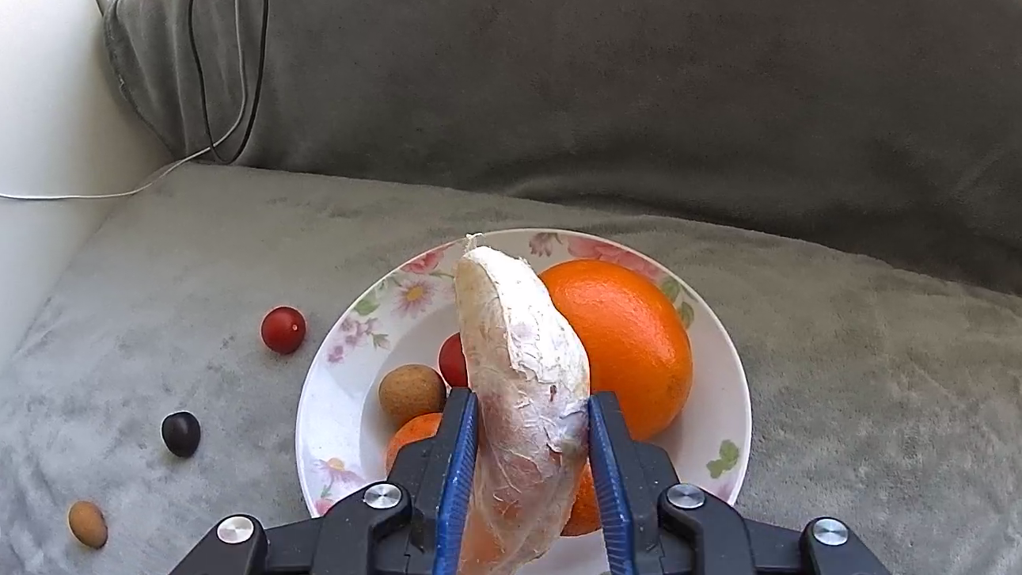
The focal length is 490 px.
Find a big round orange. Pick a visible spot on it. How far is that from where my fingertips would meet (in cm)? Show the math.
Where the fingertips would meet: pixel (530, 415), depth ≈ 12.9 cm
Big round orange: pixel (628, 347), depth ≈ 15.7 cm
Ahead = object depth − fingertip depth = 15.7 − 12.9 = 2.8 cm
Right of the fingertips ≈ 3.2 cm
Down from the fingertips ≈ -1.5 cm
Straight-line distance = √(ahead² + right² + down²) = √(2.8² + 3.2² + (-1.5)²) = 4.5 cm
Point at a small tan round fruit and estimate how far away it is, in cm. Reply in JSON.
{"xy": [412, 394], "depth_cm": 18.9}
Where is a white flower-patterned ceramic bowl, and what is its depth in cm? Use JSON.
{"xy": [723, 406], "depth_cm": 17.3}
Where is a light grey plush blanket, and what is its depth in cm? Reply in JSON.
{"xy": [881, 414], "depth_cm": 18.1}
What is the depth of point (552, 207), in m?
0.29
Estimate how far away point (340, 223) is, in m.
0.30
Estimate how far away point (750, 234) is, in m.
0.26
